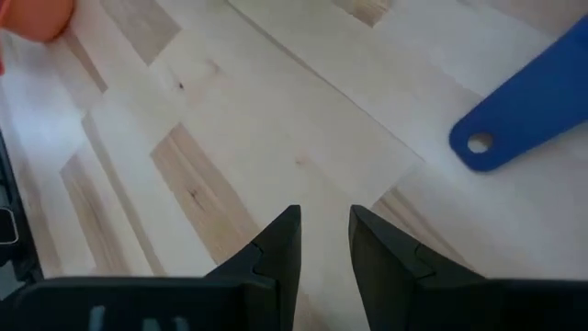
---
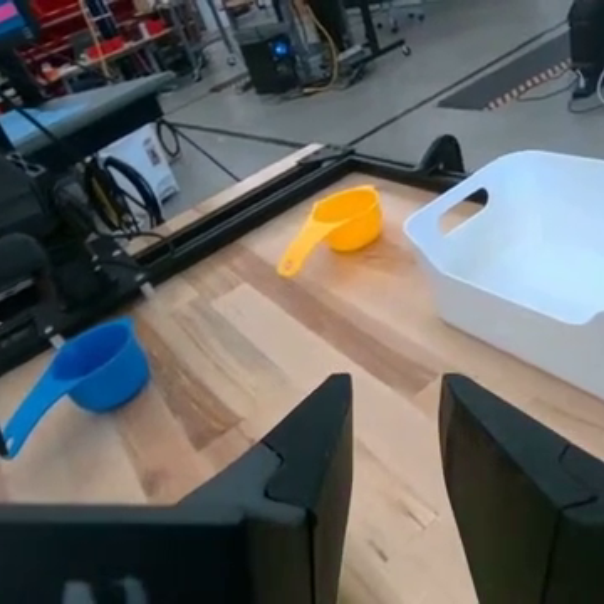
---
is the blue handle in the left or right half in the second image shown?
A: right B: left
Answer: B
